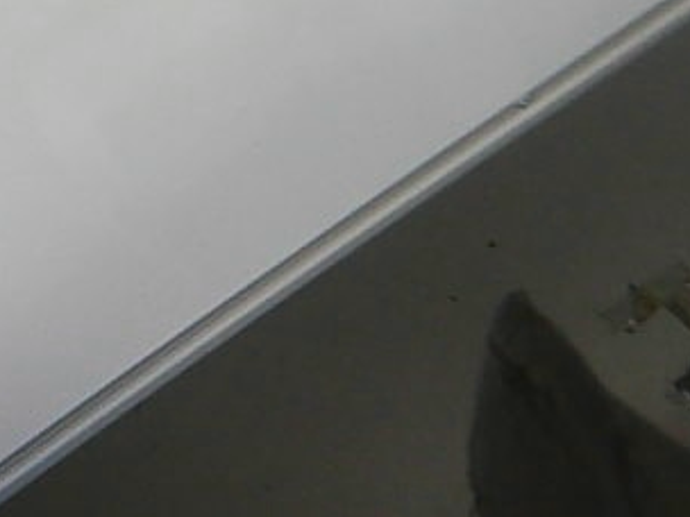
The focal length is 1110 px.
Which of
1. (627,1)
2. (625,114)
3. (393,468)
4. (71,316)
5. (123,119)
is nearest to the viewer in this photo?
(123,119)

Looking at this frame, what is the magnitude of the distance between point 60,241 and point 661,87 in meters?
0.936

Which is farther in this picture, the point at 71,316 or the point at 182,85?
the point at 71,316

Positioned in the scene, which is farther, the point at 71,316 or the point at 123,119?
the point at 71,316

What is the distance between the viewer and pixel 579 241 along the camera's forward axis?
116.6 centimetres

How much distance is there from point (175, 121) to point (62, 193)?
47mm

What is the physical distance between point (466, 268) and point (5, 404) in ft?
2.579

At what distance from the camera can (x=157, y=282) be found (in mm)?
424

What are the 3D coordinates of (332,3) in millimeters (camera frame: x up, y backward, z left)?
(91, -393, 4)

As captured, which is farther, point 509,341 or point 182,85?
point 182,85

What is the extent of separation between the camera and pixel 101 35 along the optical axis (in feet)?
1.156

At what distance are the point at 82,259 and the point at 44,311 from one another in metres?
0.025

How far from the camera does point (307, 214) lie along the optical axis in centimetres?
44.5

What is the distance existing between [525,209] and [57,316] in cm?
82.2

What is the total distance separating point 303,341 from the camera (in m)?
1.145

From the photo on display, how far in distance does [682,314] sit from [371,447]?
0.327m

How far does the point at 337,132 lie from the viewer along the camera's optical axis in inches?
16.92

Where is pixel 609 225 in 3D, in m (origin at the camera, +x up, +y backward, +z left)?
(0.035, -1.169, -0.262)

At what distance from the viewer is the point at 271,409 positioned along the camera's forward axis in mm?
1129

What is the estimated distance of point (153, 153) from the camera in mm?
390

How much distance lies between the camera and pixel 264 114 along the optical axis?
1.333 ft

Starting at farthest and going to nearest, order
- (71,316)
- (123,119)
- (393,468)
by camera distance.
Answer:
1. (393,468)
2. (71,316)
3. (123,119)

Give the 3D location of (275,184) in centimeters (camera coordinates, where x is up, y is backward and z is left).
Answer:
(2.8, -42.8, 2.6)
